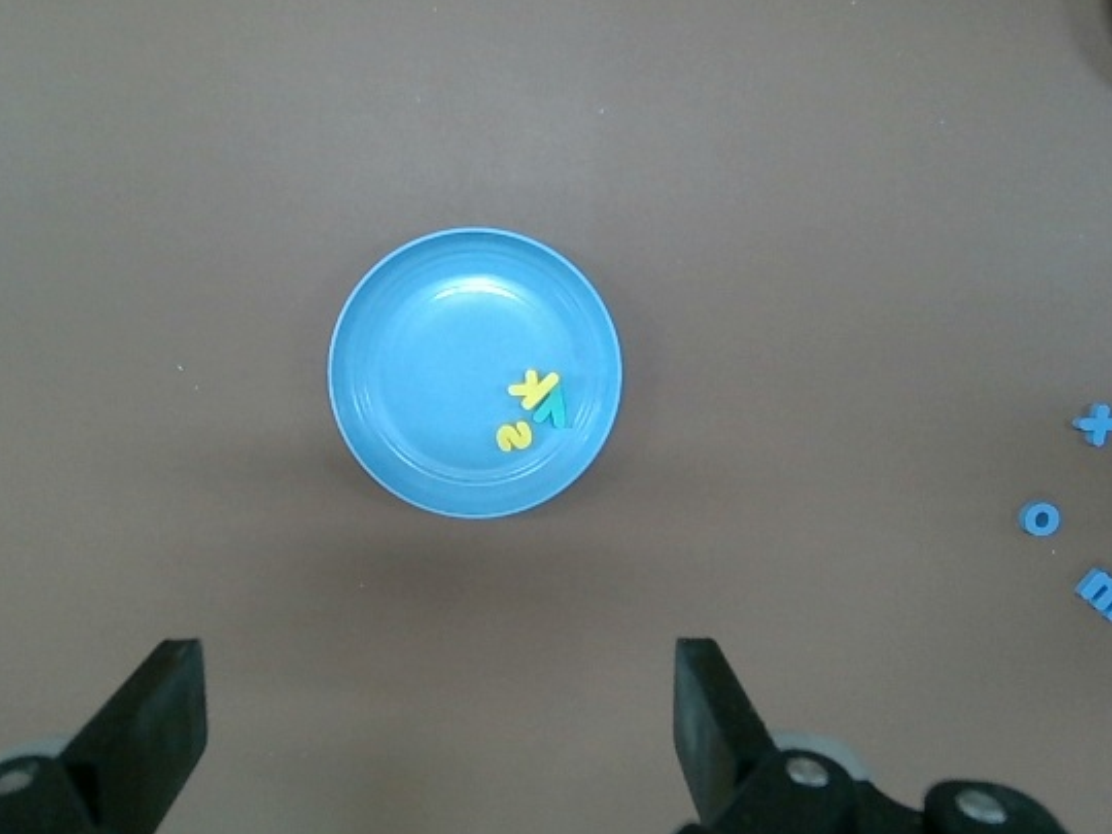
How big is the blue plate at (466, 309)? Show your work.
Real size ≈ 19.5 cm
Opposite edges: (330, 373), (620, 373)
Size in the image = 620 − 330 = 290 px
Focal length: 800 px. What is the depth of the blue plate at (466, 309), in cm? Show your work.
Depth = focal length × real size / size in the image = 800 × 19.5 / 290 = 53.8 cm
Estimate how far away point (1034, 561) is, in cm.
57.7
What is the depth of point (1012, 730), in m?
0.59
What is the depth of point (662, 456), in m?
0.57
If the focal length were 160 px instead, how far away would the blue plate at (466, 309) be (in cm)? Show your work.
Depth = focal length × real size / size in the image = 160 × 19.5 / 290 = 10.8 cm
